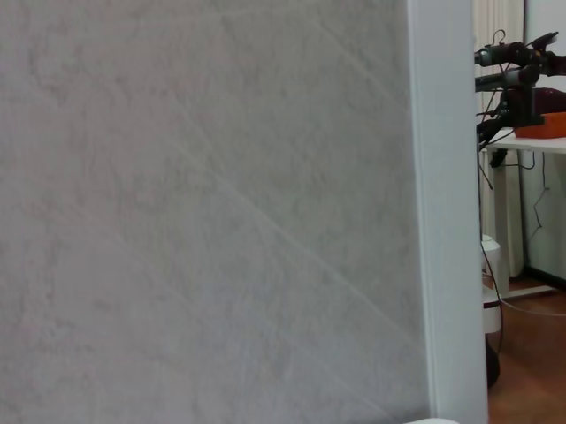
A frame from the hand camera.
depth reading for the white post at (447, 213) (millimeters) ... 506
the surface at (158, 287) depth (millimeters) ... 474
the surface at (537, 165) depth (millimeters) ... 2643
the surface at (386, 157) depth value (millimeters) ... 498
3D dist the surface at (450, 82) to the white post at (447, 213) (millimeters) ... 120
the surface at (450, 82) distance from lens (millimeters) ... 483
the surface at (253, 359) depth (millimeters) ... 502
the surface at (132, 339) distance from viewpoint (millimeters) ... 477
